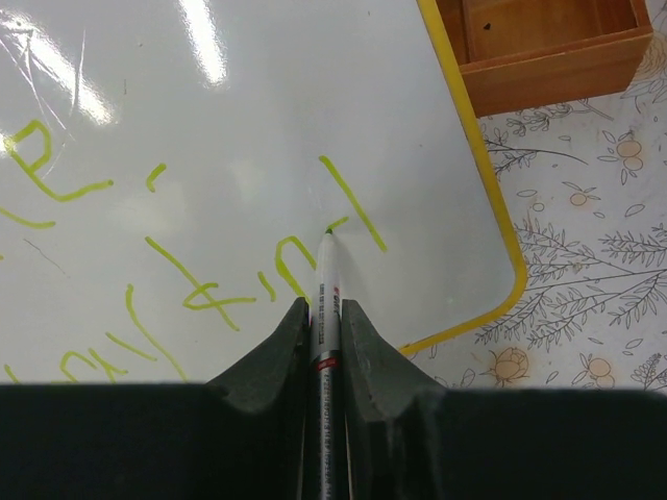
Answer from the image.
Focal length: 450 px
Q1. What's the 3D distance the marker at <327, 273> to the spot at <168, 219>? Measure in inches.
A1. ~3.4 inches.

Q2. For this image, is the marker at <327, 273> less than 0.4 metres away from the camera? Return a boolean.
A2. True

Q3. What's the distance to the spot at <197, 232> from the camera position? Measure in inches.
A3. ~7.8 inches.

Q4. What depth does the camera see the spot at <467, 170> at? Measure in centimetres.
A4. ~19.1 centimetres.

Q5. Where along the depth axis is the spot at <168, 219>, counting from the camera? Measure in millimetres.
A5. ~194 millimetres.

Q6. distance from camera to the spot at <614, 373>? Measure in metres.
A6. ~0.234 metres.

